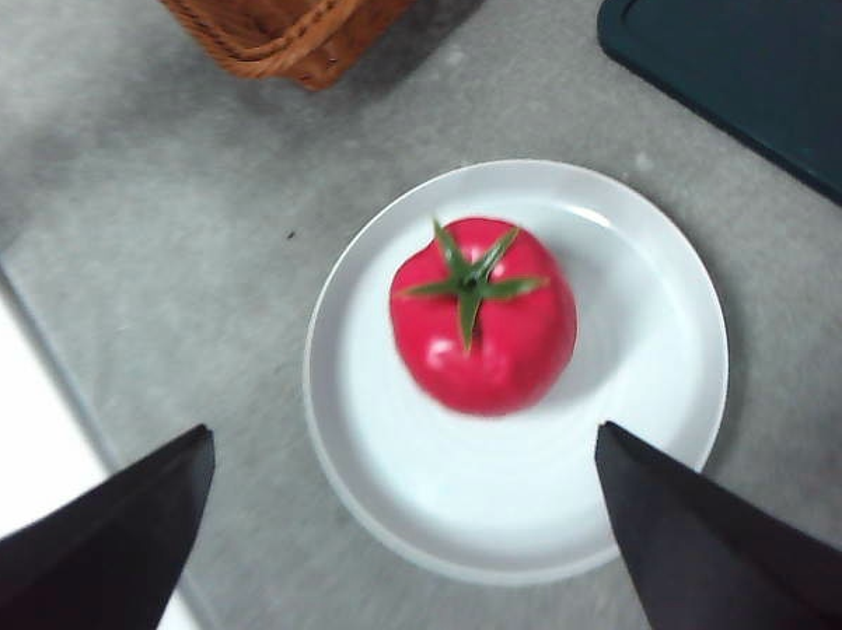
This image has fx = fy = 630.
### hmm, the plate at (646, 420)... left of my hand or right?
right

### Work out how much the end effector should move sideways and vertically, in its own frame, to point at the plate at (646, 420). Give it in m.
0.101 m to the right, 0.074 m down

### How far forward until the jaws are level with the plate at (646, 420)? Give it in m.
0.124 m

